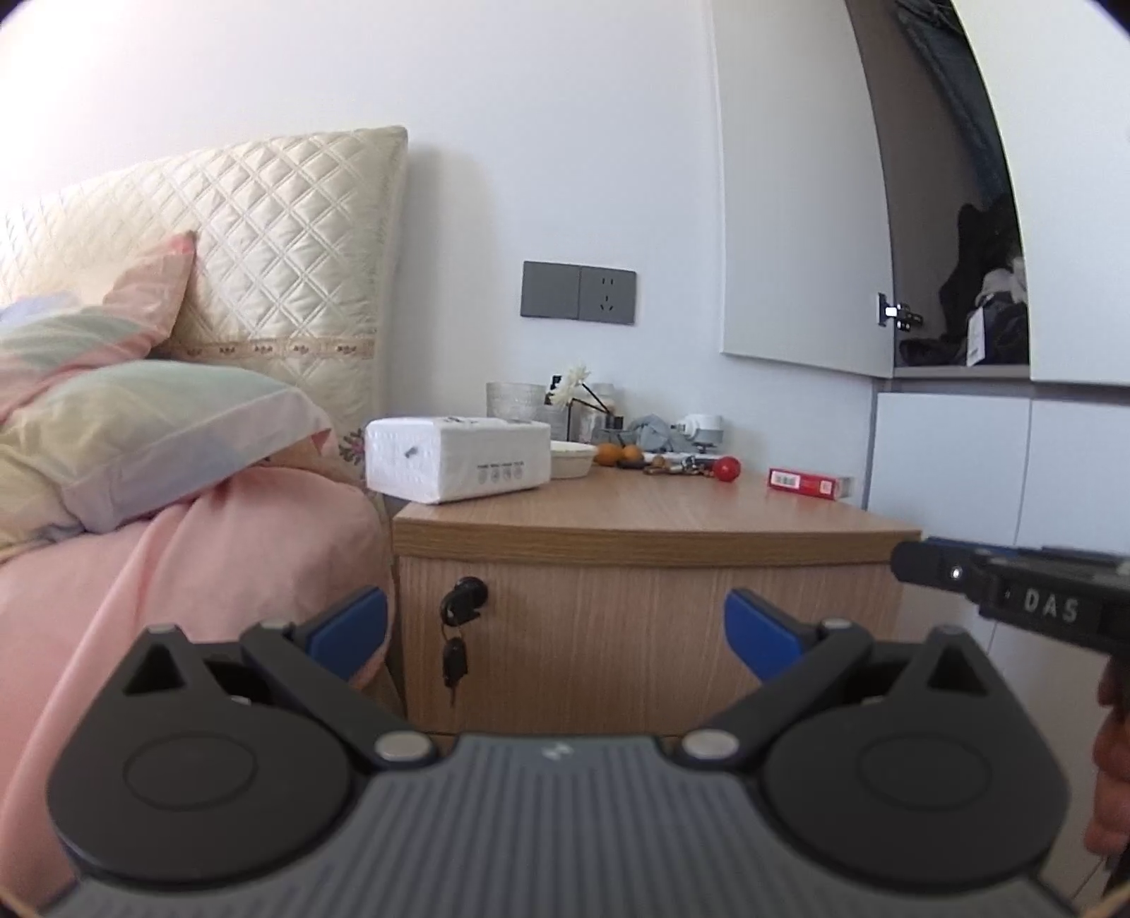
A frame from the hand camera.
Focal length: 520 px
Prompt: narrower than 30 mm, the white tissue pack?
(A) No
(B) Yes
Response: (A) No

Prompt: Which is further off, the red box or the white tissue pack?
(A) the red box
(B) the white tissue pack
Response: (A) the red box

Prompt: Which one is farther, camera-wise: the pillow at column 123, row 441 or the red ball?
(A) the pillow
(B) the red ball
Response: (B) the red ball

